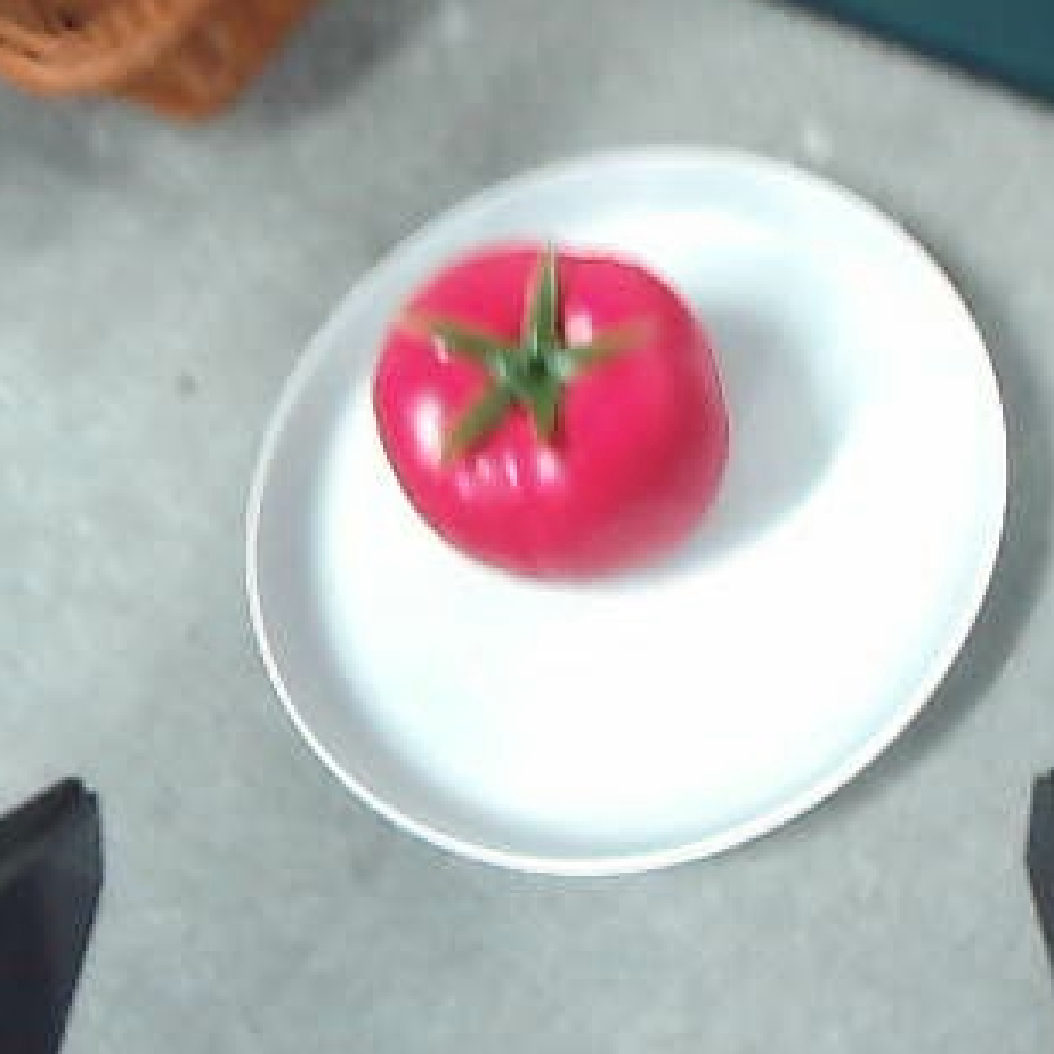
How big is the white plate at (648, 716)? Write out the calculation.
True size ~ 18.3 cm
Opposite edges: (278, 685), (976, 336)
Size in pixels = sqrt((976 - 278)**2 + (685 - 336)**2) = 780 px
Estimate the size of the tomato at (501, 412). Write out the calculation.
True size ~ 7.7 cm
Opposite edges: (378, 412), (723, 412)
Size in pixels = 723 - 378 = 345 px
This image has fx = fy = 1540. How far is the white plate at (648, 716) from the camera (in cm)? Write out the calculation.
Depth = focal length * true size / size in pixels = 1540 * 18.3 / 780 = 36.1 cm
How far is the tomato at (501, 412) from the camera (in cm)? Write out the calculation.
Depth = focal length * true size / size in pixels = 1540 * 7.7 / 345 = 34.4 cm
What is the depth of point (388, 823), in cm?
36.4
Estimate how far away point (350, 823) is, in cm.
36.7
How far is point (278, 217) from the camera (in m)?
0.45
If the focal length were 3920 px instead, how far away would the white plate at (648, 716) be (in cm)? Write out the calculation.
Depth = focal length * true size / size in pixels = 3920 * 18.3 / 780 = 92.0 cm
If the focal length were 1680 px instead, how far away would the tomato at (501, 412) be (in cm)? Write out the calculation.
Depth = focal length * true size / size in pixels = 1680 * 7.7 / 345 = 37.5 cm
